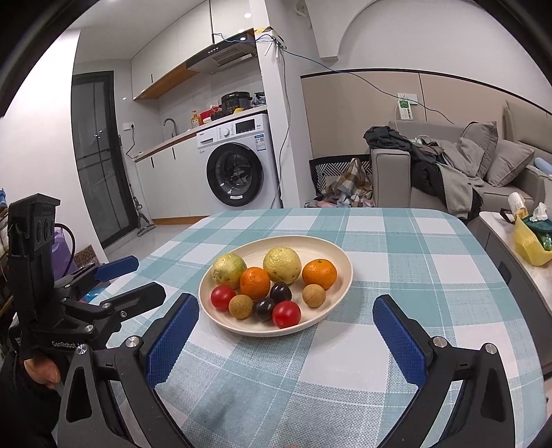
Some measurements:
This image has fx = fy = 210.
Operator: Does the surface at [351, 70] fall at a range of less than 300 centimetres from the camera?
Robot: yes
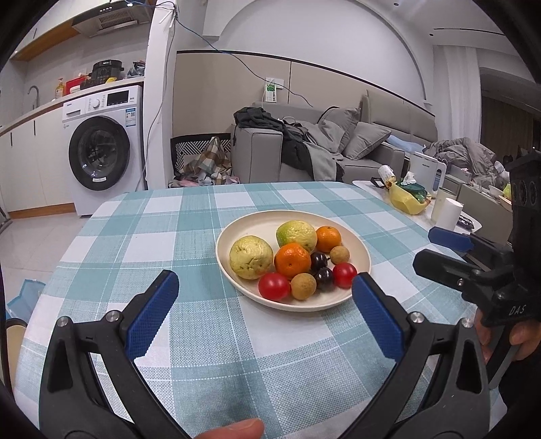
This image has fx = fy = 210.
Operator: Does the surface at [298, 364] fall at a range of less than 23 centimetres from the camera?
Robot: yes
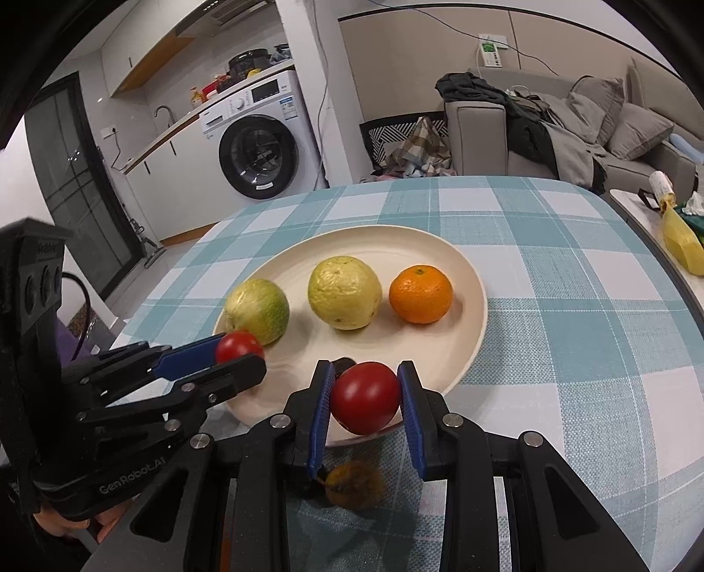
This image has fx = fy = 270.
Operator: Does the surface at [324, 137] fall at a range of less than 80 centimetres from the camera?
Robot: no
